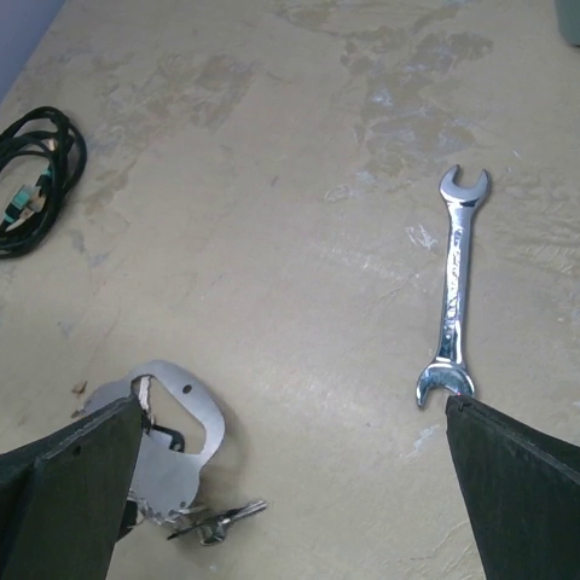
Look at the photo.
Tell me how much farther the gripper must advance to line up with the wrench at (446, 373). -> In the gripper's forward direction, the gap from the tips to the wrench at (446, 373) measures 0.102 meters.
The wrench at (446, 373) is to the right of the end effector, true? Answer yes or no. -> Yes.
